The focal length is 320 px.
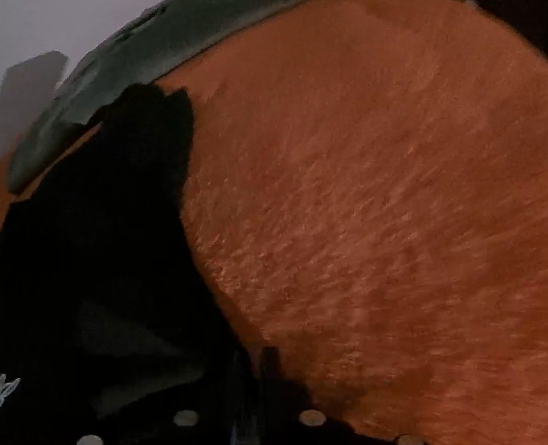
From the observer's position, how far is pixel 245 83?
0.784ft

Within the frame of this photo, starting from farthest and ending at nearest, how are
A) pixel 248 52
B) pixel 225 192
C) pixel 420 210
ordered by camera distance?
pixel 248 52 → pixel 225 192 → pixel 420 210

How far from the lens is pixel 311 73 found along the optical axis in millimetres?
213

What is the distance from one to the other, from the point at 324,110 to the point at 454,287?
126 mm

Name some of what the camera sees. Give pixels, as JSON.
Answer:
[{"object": "dark green cloth", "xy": [170, 45]}]

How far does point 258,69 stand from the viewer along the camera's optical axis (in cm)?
24.5

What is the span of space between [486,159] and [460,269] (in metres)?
0.059

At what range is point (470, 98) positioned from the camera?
0.147 m

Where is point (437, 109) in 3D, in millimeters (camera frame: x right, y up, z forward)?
(90, 65, 151)

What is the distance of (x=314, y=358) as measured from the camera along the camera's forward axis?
4.29 inches

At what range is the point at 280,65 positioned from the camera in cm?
23.7

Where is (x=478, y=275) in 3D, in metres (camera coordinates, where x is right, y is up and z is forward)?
(0.077, -0.016, 0.099)

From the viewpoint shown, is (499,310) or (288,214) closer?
(499,310)

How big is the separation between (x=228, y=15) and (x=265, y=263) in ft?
1.133

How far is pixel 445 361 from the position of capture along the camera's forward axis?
0.089m

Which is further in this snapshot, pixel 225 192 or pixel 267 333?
pixel 225 192

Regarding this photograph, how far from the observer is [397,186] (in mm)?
136

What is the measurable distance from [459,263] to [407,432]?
64 millimetres
